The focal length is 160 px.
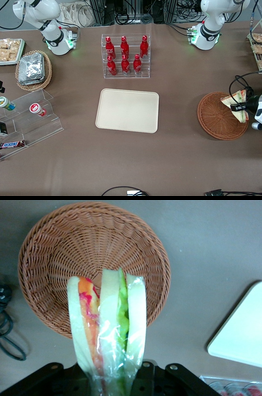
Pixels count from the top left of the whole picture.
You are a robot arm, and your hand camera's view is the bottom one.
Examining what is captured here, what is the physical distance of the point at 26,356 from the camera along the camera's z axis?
0.44m

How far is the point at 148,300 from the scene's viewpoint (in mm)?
372

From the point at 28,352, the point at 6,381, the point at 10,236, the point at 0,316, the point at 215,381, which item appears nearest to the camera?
the point at 10,236

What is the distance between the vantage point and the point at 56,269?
1.089 ft

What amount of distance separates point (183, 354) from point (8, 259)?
52.8cm

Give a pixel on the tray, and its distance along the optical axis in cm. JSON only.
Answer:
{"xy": [241, 330], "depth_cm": 47.9}

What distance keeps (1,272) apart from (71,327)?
1.131ft

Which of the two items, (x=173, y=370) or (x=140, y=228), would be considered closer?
(x=173, y=370)

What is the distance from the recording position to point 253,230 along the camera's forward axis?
13.90 inches

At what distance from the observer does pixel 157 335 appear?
46.0cm

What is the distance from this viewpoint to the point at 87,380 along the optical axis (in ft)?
0.30

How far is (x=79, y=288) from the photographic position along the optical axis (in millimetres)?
107

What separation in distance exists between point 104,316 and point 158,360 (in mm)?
455

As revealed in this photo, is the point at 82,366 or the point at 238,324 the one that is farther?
the point at 238,324

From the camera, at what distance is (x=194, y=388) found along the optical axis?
3.48 inches

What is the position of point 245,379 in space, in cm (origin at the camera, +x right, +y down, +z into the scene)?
(43.3, 30.1, 60.2)

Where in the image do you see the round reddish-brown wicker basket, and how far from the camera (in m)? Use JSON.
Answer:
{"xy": [49, 261], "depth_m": 0.326}

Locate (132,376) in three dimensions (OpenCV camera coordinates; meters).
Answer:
(0.000, 0.049, 0.101)

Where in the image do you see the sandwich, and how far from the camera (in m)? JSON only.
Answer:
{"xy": [108, 326], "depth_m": 0.101}

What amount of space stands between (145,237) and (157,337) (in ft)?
0.95
